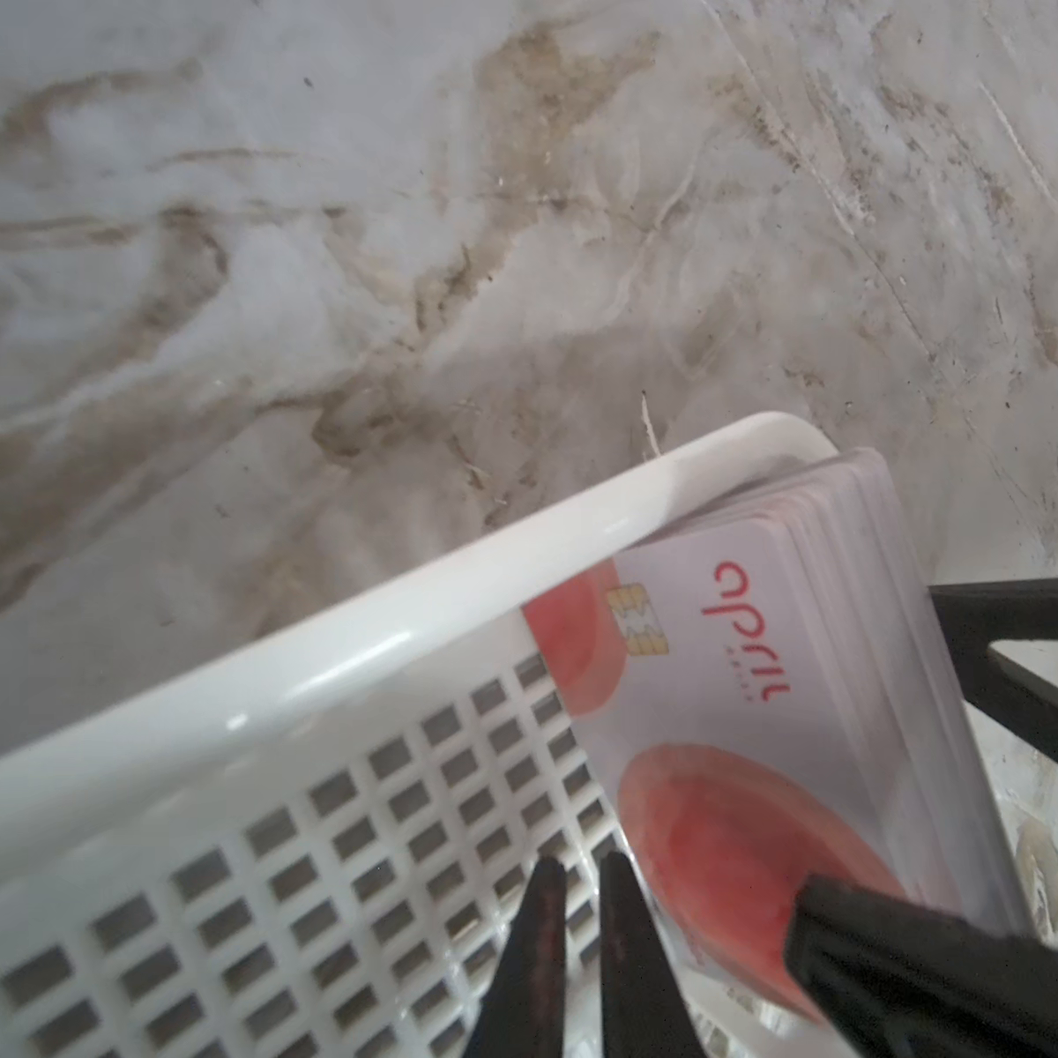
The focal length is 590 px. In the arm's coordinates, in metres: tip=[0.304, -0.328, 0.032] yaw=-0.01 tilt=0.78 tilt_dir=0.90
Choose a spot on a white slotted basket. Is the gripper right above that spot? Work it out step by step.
White slotted basket: at (236, 872)
Going straight down, the gripper lands at: (527, 864)
Error right in the picture: about -0.047 m
Error up in the picture: about 0.007 m
Picture right, in the arm's axes = (cos(yaw), sin(yaw)) = (cos(-0.01), sin(-0.01)) = (1.000, -0.010)
Picture up, in the arm's axes = (-sin(yaw), cos(yaw)) = (0.010, 1.000)
Move = error right * picture right + error up * picture up = -0.047 * (1.000, -0.010) + 0.007 * (0.010, 1.000) = (-0.047, 0.007) m
New position = tip + move = (0.304, -0.328) + (-0.047, 0.007) = (0.257, -0.321) m
Length of the move = sqrt((-0.047)^2 + 0.007^2) = 0.048 m
Lined up (within 0.02 m)? 0.048 >= 0.02, so no
